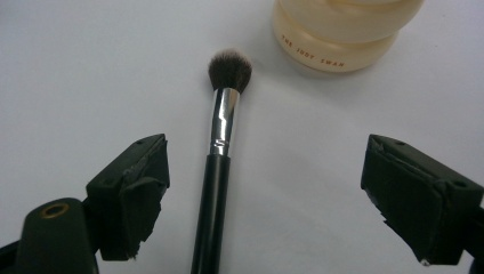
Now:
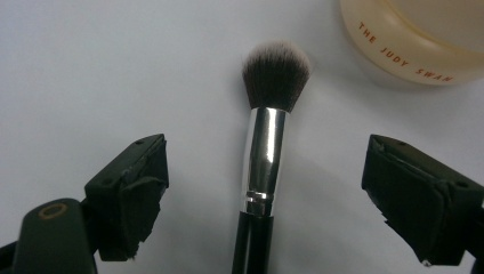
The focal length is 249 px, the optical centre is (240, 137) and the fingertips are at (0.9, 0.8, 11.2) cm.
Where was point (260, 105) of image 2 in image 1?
[220, 87]
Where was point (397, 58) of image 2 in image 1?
[313, 57]
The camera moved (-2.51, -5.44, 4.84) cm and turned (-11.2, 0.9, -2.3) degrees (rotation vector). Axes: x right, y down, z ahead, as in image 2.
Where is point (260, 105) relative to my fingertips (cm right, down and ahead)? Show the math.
Same point in image 1: (220, 87)
Lens distortion: small
Corrected for the turn = (220, 87) rotated by (11.2, -0.9, 2.3) degrees = (218, 33)
Disparity in y = 33 - 105 = -72 px
Pixels from centre = 33 - 137 = -104 px
Depth = (focal length · move down - pixels from centre · move ahead) / disparity = (249 · (-5.44) - (-104) · 4.84) / (-72) = (-1354.56 - (-503.36)) / (-72) = -851.2 / (-72) = 11.8 cm
Right of the camera = (x - centre x) · depth / focal length = (260 - 240) · 11.8 / 249 = 0.9 cm
Down from the camera = (y - centre y) · depth / focal length = (105 - 137) · 11.8 / 249 = -1.5 cm
From the fingertips = (right, down, depth) - fingertips = (0.9, -1.5, 11.8) - (0.9, 0.8, 11.2) = (0.0, -2.3, 0.6) cm
If I closed now, would that point be between the fingertips? no
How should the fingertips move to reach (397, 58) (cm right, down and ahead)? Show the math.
Same point in image 1: (313, 57)
Lens distortion: small
Corrected for the turn = (313, 57) rotated by (11.2, -0.9, 2.3) degrees = (319, 3)
Disparity in x = 319 - 397 = -78 px
Pixels from centre = 319 - 240 = 79 px
Depth = (focal length · move right - pixels from centre · move ahead) / disparity = (249 · (-2.51) - 79 · 4.84) / (-78) = (-624.99 - 382.36) / (-78) = -1007.35 / (-78) = 12.9 cm
Right of the camera = (x - centre x) · depth / focal length = (397 - 240) · 12.9 / 249 = 8.1 cm
Down from the camera = (y - centre y) · depth / focal length = (58 - 137) · 12.9 / 249 = -4.1 cm
From the fingertips = (right, down, depth) - fingertips = (8.1, -4.1, 12.9) - (0.9, 0.8, 11.2) = (7.2, -4.9, 1.7) cm
If I closed now, would that point be between the fingertips? no
